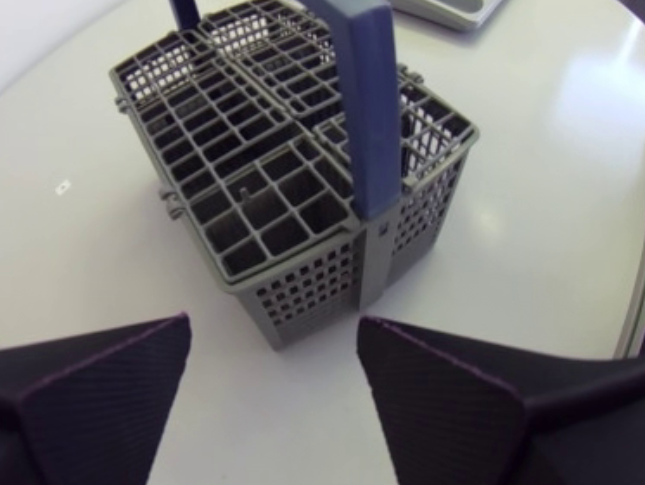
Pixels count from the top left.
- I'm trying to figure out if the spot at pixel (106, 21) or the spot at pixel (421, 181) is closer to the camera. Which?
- The spot at pixel (421, 181) is nearer the lens.
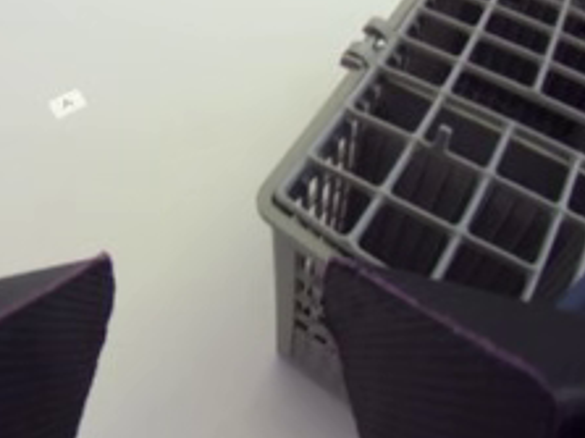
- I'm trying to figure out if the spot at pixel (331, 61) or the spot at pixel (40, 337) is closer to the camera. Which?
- The spot at pixel (40, 337) is nearer the lens.
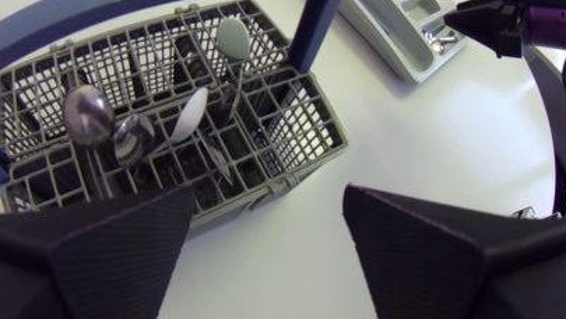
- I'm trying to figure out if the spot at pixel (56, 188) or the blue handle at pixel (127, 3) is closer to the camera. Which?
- The blue handle at pixel (127, 3) is nearer the lens.
